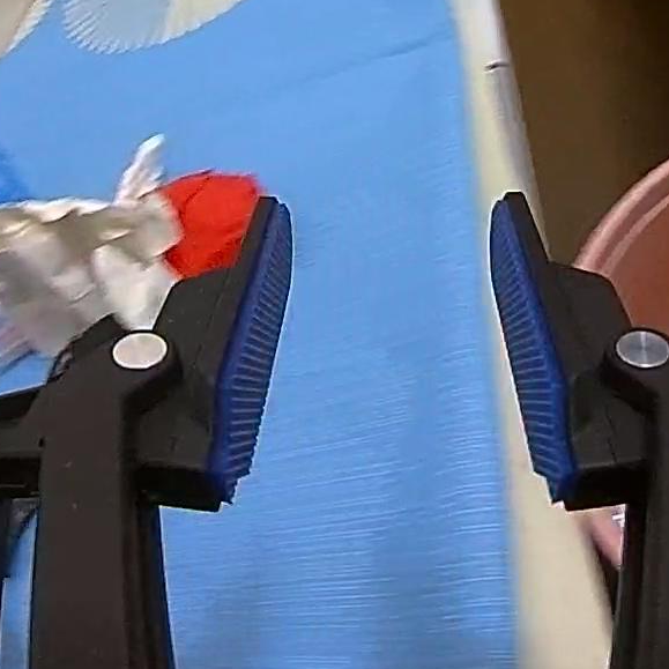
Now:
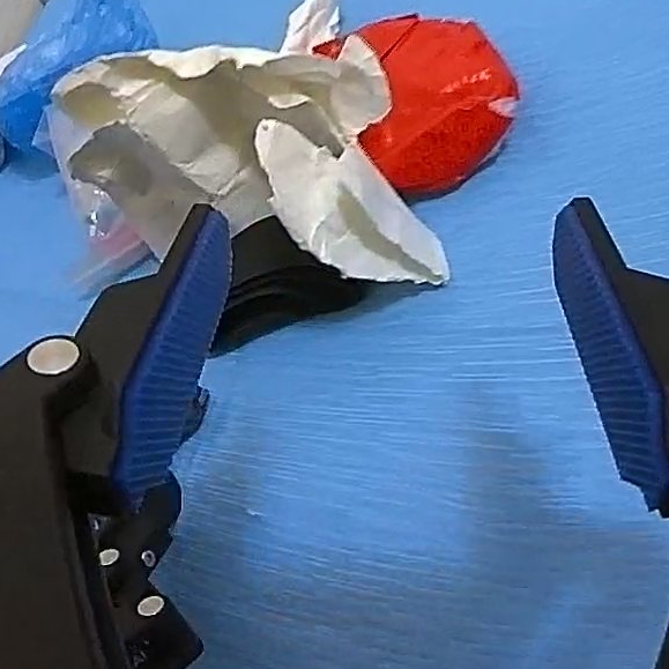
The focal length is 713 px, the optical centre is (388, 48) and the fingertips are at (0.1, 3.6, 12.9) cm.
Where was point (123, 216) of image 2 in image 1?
[11, 320]
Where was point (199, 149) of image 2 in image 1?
[61, 268]
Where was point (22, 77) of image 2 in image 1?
out of view
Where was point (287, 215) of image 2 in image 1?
[118, 309]
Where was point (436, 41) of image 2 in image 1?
[221, 190]
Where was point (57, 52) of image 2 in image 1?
out of view
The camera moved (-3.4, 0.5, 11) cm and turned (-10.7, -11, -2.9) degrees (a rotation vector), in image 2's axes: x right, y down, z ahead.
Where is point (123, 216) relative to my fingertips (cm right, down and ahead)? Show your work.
Match in image 1: (11, 320)
Lens distortion: too large to triangulate
Estimated depth: about 26.1 cm
Right of the camera: about -10.5 cm
Down from the camera: about 6.6 cm
Offset = (right, down, depth) - fingertips = (-10.5, 6.6, 26.1) - (0.1, 3.6, 12.9) = (-10.6, 3.0, 13.2) cm
Is that point where the fingertips would close? no
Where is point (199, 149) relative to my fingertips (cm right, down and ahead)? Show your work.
Match in image 1: (61, 268)
Lens distortion: too large to triangulate
Estimated depth: about 21.4 cm
Right of the camera: about -5.9 cm
Down from the camera: about 3.1 cm
Offset = (right, down, depth) - fingertips = (-5.9, 3.1, 21.4) - (0.1, 3.6, 12.9) = (-6.0, -0.5, 8.5) cm
Is that point where the fingertips would close? no
